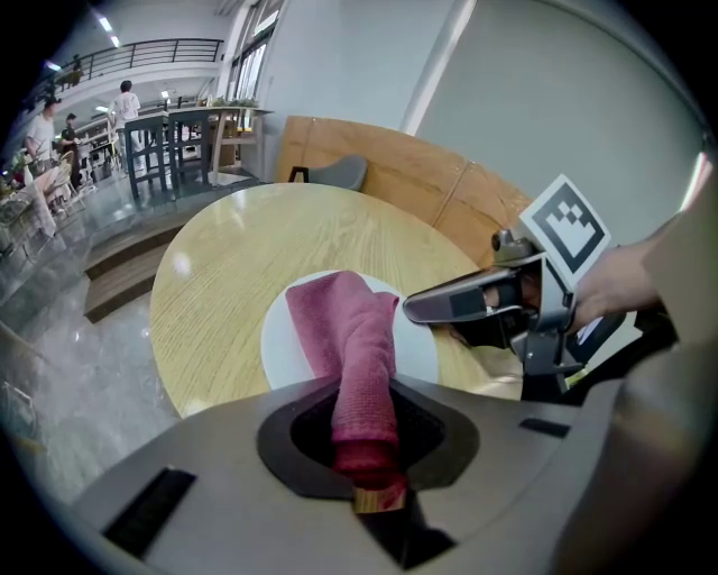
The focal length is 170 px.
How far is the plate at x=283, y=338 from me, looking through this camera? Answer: 120 millimeters
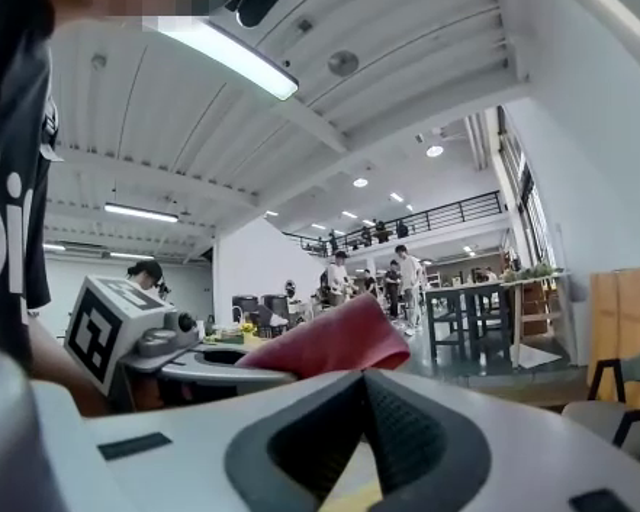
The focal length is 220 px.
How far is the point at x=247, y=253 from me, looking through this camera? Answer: 4859 millimeters
